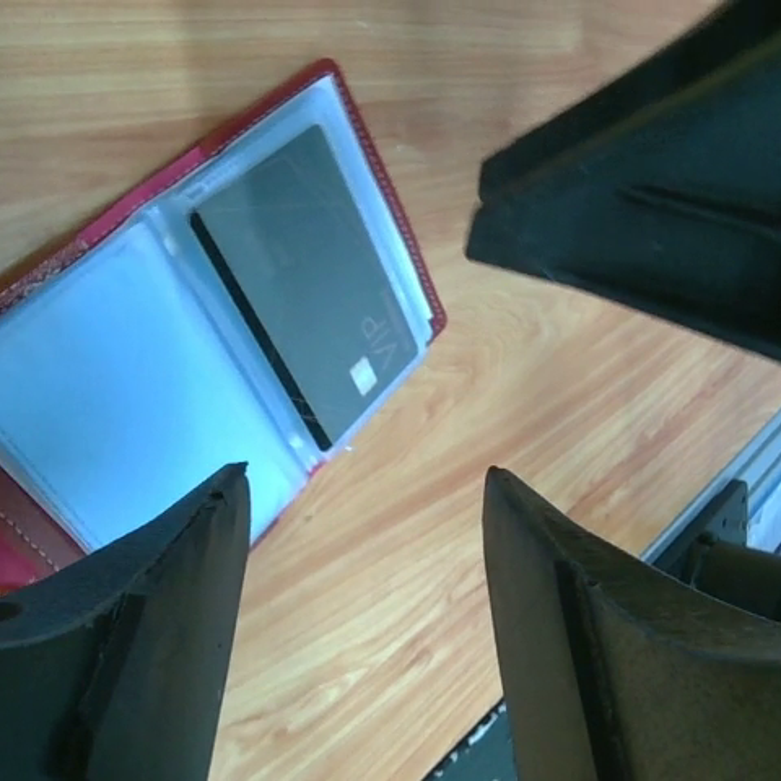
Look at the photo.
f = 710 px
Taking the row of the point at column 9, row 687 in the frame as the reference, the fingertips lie above it.
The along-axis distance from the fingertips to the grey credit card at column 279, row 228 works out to 3.2 in.
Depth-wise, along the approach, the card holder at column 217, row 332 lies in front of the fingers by 2.1 in.
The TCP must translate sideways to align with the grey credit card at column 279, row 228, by 1.0 in left.
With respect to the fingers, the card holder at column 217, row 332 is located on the left.
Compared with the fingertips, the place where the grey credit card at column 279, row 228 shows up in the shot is higher.
